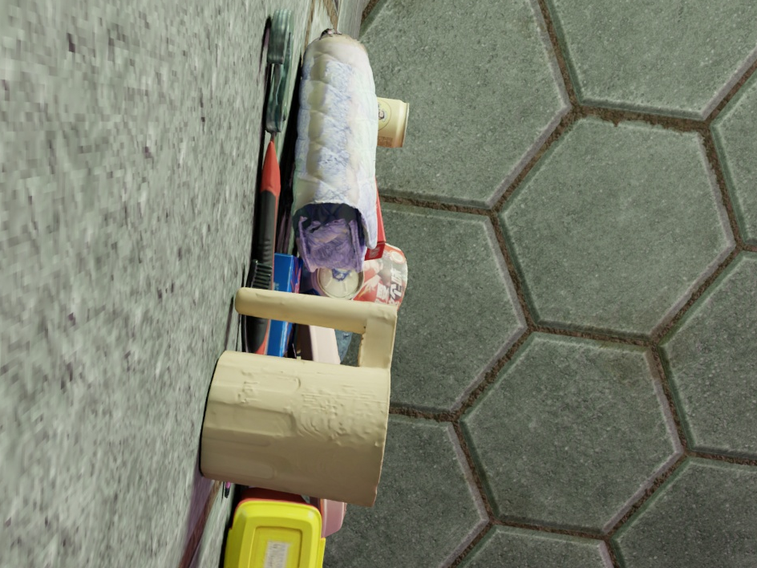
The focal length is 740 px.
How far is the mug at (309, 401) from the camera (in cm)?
45.4
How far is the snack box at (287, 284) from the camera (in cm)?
66.5
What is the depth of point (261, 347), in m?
0.520
